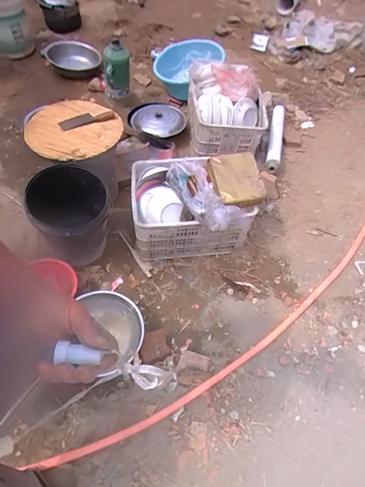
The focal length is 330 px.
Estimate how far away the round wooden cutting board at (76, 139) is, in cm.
143.0
